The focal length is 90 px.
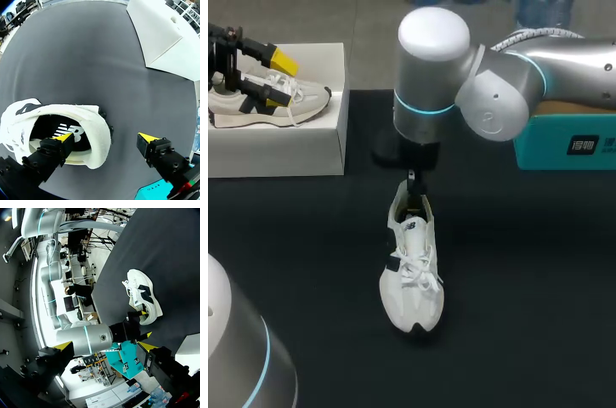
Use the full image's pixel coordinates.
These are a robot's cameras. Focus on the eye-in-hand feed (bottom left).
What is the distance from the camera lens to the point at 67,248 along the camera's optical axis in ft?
11.149

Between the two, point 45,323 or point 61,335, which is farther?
point 45,323

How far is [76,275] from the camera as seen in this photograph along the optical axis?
3891 millimetres

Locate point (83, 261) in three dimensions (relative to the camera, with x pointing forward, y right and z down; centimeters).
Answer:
(352.2, -76.2, -208.6)

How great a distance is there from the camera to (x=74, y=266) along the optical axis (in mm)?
4011

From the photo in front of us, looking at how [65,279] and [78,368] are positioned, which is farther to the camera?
[65,279]

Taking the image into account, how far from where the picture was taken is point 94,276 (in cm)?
314.9

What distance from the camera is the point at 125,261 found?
0.474 metres

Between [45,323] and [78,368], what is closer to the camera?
[78,368]

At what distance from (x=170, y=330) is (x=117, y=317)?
1.607 ft

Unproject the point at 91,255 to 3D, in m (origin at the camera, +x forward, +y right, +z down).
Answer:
(2.892, -0.345, -1.950)

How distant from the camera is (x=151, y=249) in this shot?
289 mm

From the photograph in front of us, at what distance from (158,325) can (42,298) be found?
12.977ft

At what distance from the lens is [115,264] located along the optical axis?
580 millimetres

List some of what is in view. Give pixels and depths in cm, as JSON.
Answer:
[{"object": "sneaker", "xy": [143, 295], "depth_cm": 34.5}]

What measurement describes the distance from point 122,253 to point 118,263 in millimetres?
81

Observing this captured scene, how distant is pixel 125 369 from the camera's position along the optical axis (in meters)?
0.629

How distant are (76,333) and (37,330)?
10.426 ft
